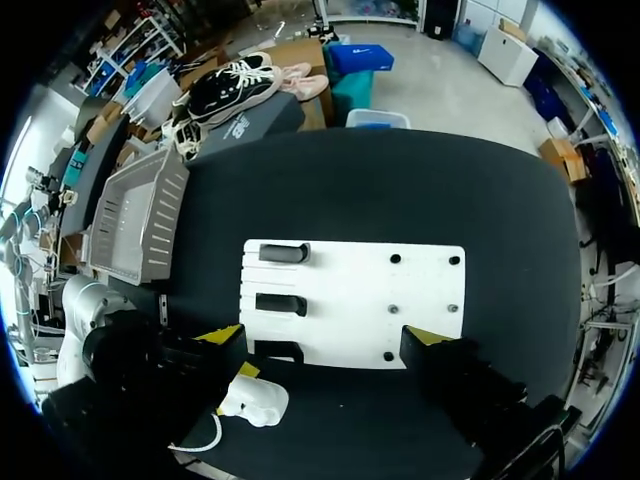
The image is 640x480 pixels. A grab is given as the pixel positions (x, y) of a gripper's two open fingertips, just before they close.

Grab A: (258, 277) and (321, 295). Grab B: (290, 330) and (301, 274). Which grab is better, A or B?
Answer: B

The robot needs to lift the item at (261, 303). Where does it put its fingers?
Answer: [[284, 319], [286, 285]]

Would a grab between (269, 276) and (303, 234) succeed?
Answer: Yes

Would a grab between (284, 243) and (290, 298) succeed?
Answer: No

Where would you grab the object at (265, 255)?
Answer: [[288, 271], [289, 239]]

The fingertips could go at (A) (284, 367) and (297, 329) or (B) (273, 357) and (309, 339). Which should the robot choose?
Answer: A

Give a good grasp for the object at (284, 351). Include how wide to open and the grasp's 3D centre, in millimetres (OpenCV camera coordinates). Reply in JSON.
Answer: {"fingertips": [[282, 332], [283, 362]], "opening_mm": 41, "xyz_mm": [-52, 121, 242]}

